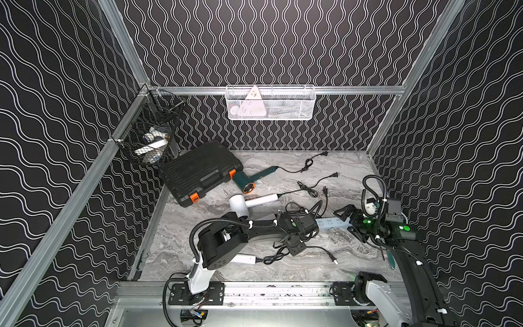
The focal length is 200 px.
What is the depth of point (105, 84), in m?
0.711
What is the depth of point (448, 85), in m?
0.730
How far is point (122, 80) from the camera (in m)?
0.809
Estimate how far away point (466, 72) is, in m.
0.667
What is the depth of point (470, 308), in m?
0.641
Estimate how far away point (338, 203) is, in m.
1.007
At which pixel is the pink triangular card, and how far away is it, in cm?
(253, 105), 87.4 cm
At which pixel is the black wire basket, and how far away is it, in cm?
(145, 136), 85.4 cm
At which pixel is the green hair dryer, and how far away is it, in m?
(246, 183), 0.993 m
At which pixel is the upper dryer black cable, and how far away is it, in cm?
(310, 190), 103.7 cm
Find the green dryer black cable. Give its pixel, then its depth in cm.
(309, 162), 117.4 cm
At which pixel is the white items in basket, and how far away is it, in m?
(156, 142), 0.775 m
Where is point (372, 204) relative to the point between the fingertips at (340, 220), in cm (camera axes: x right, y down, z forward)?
9.2, -7.2, -6.5
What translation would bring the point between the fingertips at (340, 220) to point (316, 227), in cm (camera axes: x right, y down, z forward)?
-11.5, 0.6, -8.4
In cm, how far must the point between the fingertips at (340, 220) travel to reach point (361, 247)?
19.7
